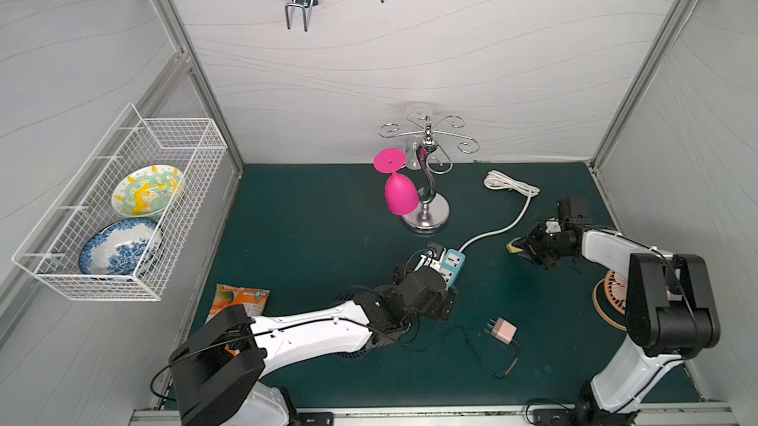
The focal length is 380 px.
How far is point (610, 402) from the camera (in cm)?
62.5
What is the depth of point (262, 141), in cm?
118.4
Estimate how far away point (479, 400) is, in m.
0.792
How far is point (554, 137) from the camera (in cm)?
120.4
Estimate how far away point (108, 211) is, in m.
0.674
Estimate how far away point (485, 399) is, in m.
0.793
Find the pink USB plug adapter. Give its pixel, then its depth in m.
(502, 328), 0.866 m
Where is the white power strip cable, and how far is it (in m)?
(493, 180), 1.159 m
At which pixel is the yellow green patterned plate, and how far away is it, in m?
(147, 191), 0.717 m
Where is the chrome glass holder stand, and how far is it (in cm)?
(431, 213), 112.0 cm
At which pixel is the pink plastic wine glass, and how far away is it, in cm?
(401, 195), 93.3 cm
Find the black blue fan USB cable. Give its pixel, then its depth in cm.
(464, 328), 88.5 cm
